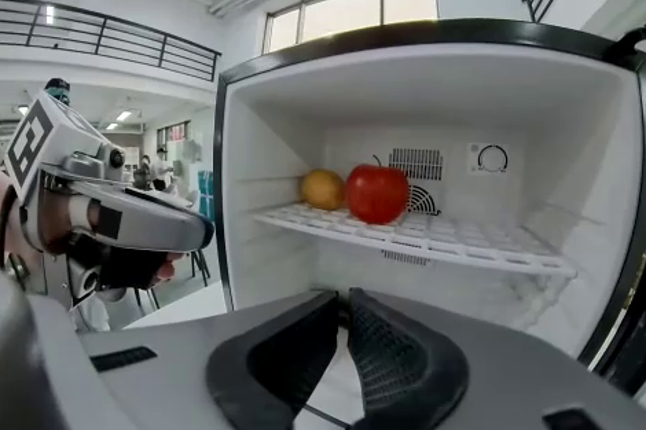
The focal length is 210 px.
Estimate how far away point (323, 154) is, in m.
0.395
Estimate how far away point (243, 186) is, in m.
0.245
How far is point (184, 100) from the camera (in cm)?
367.3
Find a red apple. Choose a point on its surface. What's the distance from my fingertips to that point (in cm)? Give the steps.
Where the fingertips would meet: pixel (332, 284), depth ~ 10.7 cm
Red apple: pixel (375, 190), depth ~ 22.7 cm
Ahead = object depth - fingertip depth = 22.7 - 10.7 = 12.0 cm
Right of the fingertips ~ 4.1 cm
Down from the fingertips ~ -4.9 cm
Straight-line distance = sqrt(ahead**2 + right**2 + down**2) = sqrt(12.0**2 + 4.1**2 + (-4.9)**2) = 13.6 cm
